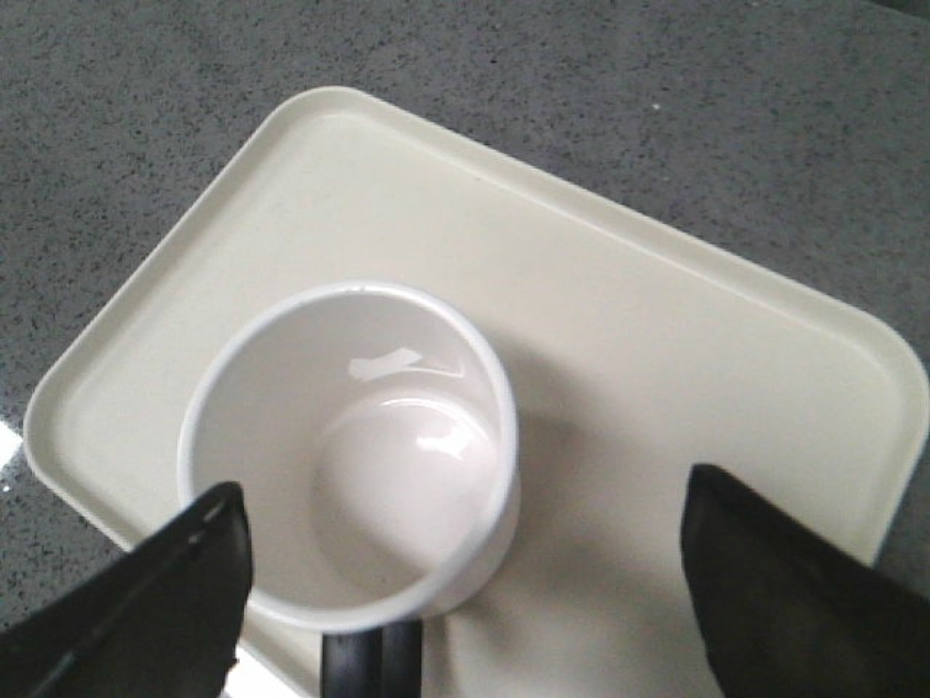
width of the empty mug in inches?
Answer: 3.9
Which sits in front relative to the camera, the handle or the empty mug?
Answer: handle
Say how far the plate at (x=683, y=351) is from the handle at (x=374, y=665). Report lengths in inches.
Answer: 6.3
